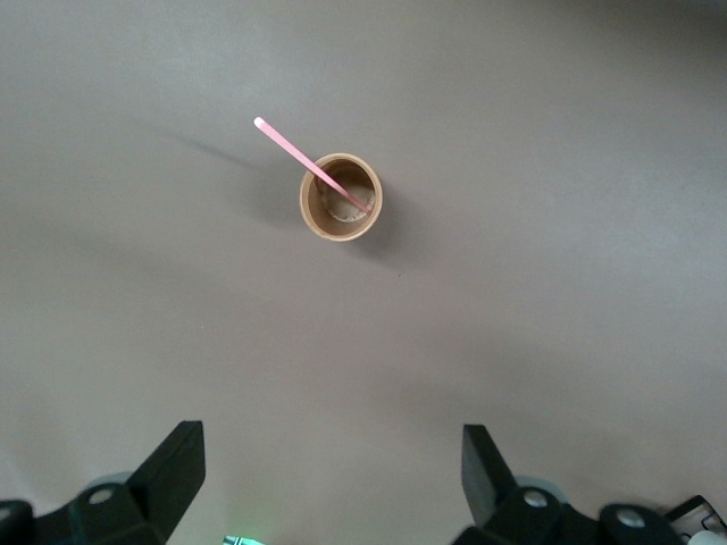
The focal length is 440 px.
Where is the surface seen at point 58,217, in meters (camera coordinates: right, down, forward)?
(-0.395, -0.073, 0.559)

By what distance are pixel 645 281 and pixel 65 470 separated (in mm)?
848

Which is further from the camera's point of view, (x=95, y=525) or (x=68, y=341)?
(x=68, y=341)

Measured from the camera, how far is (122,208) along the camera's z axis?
21.83 inches

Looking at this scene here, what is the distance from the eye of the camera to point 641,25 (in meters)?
0.49

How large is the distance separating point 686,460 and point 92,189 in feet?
2.87

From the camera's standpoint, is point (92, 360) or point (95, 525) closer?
point (95, 525)

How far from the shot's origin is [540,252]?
0.55m

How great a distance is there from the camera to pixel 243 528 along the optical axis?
64.9 centimetres

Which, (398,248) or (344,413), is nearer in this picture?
(398,248)

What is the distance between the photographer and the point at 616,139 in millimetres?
521

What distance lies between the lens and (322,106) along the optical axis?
20.59 inches

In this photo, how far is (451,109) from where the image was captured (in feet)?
1.71

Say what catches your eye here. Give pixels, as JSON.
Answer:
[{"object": "tan-orange cup", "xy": [339, 200]}, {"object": "pinkish chopstick", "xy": [300, 156]}]

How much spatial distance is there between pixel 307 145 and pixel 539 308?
0.36m

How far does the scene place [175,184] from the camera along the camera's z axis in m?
0.55

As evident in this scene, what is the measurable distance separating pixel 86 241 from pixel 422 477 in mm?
555

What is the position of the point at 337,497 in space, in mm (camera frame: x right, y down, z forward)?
(-41, 324, 634)
